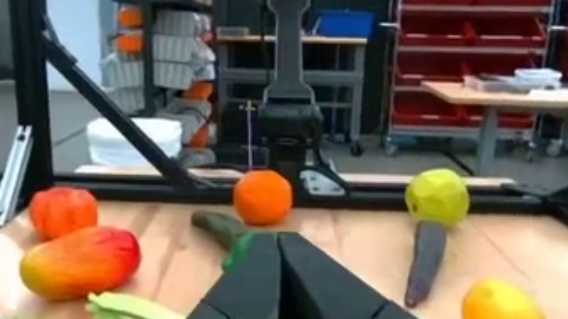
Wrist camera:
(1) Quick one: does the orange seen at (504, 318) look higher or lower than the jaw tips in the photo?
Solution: lower
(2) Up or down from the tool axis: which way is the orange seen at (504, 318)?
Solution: down
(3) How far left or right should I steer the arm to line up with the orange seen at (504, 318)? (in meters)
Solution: 0.196 m right
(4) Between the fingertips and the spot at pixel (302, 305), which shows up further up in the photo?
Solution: the fingertips
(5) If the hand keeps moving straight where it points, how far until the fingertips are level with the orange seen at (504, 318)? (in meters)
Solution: 0.232 m
